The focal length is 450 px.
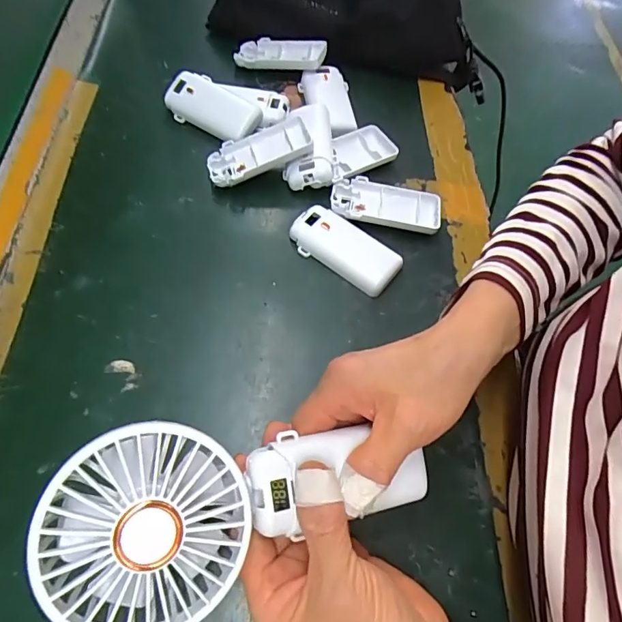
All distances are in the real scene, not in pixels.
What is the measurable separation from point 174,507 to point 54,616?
0.184 feet

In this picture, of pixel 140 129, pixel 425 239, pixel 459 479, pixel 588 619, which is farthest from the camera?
pixel 140 129

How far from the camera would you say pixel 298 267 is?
373mm

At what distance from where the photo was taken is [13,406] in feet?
0.988

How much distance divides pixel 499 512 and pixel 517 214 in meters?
0.194

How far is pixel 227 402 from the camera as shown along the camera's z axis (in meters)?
0.313

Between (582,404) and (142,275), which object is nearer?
(582,404)

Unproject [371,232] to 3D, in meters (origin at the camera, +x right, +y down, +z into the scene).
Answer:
(0.051, -0.066, 0.383)

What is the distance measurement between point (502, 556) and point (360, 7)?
492mm

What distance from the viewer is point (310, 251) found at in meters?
0.375

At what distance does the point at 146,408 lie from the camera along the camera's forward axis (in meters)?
0.306

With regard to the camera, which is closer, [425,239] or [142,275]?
[142,275]

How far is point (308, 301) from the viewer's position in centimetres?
35.8

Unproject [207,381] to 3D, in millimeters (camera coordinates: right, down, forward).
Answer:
(-73, 50, 320)

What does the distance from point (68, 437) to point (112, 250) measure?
15.0 cm

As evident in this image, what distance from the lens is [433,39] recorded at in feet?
1.586

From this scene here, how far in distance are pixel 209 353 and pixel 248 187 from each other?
165 mm

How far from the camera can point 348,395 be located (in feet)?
0.742

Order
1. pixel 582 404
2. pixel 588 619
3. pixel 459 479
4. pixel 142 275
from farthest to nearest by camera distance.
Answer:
pixel 142 275 → pixel 459 479 → pixel 582 404 → pixel 588 619

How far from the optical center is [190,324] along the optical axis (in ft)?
1.117

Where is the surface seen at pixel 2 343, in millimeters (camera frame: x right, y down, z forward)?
(-221, 23, 322)

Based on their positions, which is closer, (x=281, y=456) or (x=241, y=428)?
(x=281, y=456)

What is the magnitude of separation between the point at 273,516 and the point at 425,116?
1.406 ft
